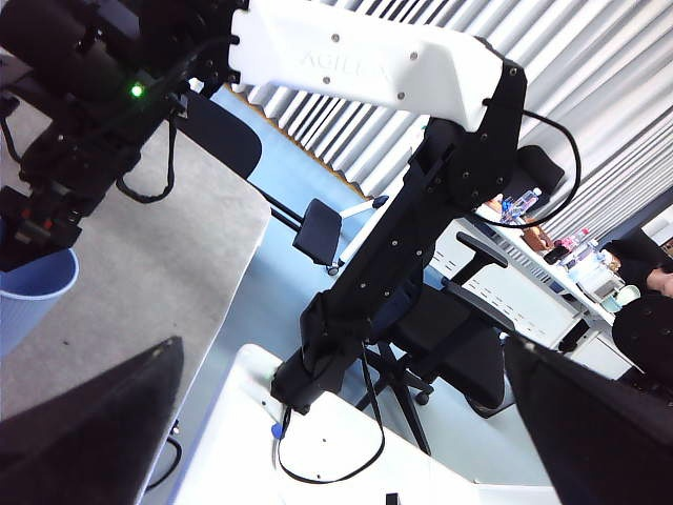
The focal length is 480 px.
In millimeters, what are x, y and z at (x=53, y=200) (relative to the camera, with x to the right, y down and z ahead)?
(-212, -38, 349)

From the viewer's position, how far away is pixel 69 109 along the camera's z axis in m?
0.32

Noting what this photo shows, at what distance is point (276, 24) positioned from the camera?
329mm

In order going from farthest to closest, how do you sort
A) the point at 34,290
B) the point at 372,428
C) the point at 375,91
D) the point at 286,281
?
the point at 286,281, the point at 372,428, the point at 34,290, the point at 375,91

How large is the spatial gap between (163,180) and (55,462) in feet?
2.40

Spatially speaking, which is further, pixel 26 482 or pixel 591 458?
pixel 591 458

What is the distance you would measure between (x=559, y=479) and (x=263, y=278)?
6.589 feet

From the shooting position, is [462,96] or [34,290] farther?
[34,290]

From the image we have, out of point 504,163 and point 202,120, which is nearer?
point 504,163

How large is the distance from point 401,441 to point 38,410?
668 mm

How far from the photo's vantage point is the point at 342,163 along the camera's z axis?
3.54 m

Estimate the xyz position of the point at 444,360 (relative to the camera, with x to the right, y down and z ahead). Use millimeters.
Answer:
(341, 366, 1630)

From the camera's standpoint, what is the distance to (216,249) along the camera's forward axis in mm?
723

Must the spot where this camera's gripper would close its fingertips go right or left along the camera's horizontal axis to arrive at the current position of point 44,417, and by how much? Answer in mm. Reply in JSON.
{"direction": "left", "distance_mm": 54}

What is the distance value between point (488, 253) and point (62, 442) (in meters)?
1.83

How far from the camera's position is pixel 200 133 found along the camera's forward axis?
1.75 meters

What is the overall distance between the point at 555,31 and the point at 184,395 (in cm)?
321.9

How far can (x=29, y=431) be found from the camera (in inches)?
3.21

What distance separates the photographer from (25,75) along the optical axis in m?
0.31

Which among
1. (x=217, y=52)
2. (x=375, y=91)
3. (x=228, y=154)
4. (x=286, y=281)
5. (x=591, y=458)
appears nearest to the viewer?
(x=591, y=458)

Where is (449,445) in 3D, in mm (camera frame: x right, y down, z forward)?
(462, 844, 2103)

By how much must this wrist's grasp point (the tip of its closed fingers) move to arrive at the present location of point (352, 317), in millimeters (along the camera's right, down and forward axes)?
(10, 45, 399)

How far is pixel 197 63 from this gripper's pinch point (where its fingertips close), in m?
0.28

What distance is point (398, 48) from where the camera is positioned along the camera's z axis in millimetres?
347

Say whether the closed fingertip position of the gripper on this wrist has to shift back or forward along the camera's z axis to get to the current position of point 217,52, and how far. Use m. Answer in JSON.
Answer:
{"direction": "forward", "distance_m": 0.203}

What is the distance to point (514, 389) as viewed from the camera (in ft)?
0.41

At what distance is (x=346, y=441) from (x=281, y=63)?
472 mm
